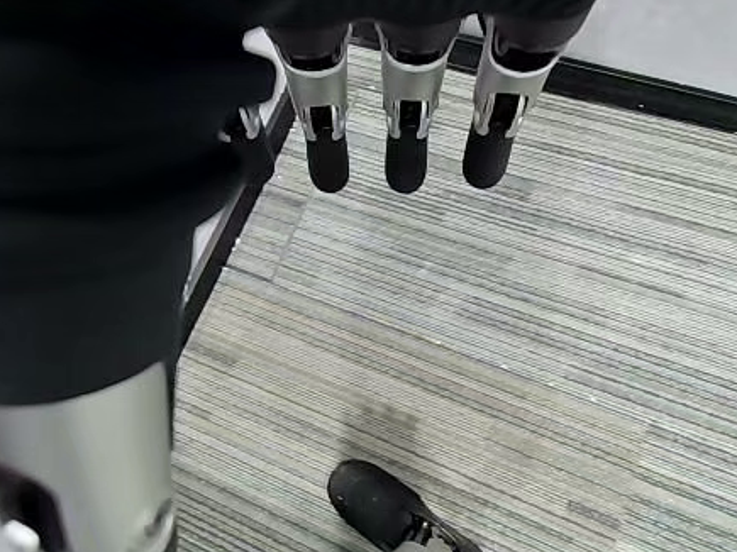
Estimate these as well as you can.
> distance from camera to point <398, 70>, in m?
0.147
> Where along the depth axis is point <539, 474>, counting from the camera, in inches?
23.0
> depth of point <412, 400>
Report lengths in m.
0.630
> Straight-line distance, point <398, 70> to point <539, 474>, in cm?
54.8
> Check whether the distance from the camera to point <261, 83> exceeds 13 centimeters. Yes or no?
No.
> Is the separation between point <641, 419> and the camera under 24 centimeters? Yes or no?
No.
